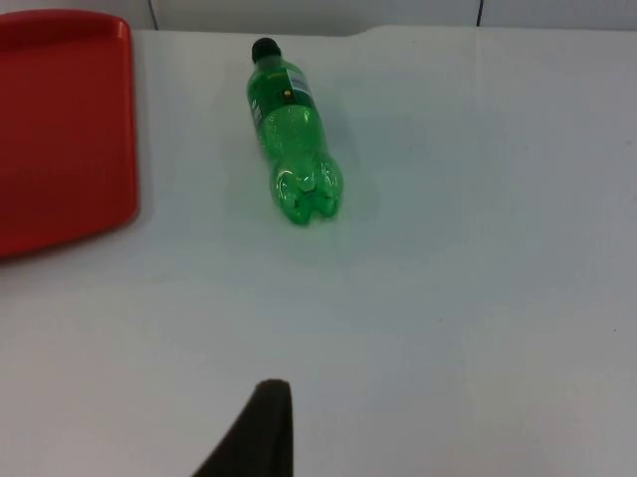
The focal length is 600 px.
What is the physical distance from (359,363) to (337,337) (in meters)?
0.03

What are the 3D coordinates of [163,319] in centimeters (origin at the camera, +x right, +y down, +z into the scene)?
(-11.7, 4.9, 46.3)

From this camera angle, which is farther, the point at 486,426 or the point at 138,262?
the point at 138,262

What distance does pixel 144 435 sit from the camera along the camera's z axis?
40.3cm

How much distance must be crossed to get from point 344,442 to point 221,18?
55.4 cm

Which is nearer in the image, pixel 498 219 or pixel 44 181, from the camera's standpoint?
pixel 498 219

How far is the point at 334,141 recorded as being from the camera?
0.59 meters

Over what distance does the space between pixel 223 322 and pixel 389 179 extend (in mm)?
204

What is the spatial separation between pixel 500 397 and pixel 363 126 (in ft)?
1.00

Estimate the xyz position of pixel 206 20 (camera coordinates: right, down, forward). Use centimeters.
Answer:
(-13.5, -28.8, 74.6)

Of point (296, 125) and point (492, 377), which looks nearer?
point (492, 377)

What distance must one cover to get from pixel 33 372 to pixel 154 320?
0.296 feet

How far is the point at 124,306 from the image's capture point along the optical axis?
474 mm

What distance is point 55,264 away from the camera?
50.6cm

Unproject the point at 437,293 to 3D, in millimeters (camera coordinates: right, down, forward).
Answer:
(92, 29, 466)

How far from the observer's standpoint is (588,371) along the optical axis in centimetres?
41.8

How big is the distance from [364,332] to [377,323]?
0.041 ft

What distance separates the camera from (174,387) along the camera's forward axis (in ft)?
1.39

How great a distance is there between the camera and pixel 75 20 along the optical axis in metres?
0.71

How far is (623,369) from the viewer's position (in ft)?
1.37

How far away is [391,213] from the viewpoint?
524mm

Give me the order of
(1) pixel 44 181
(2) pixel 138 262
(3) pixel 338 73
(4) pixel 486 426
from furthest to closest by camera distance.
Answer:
1. (3) pixel 338 73
2. (1) pixel 44 181
3. (2) pixel 138 262
4. (4) pixel 486 426

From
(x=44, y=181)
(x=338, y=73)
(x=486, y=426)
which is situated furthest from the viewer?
(x=338, y=73)
